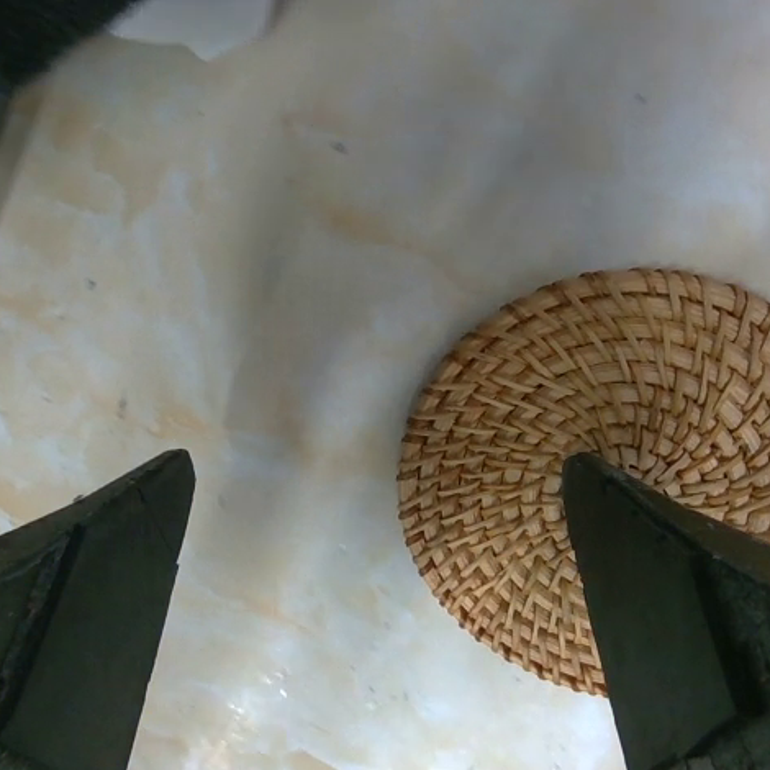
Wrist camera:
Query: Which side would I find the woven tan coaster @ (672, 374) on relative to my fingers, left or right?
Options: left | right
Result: right
